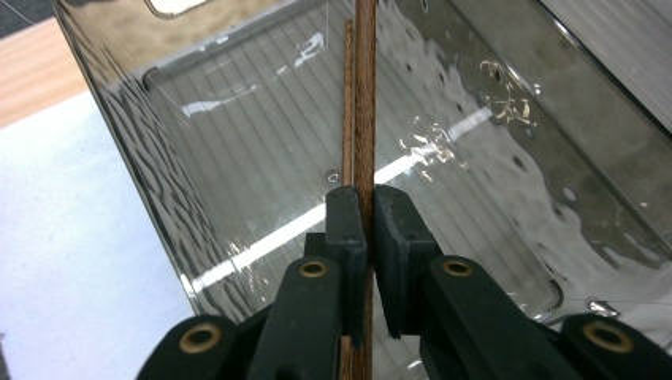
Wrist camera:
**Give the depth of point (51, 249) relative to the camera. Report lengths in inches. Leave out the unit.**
7.8

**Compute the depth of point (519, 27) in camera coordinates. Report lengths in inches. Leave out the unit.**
6.1

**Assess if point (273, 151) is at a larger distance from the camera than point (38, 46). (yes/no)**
No

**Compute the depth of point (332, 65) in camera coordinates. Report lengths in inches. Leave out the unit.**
9.0

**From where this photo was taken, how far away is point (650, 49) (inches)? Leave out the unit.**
9.0

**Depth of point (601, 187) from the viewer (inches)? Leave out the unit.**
5.2

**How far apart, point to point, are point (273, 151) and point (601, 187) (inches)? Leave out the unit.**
6.4

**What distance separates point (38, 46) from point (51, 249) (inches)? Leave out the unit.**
6.4

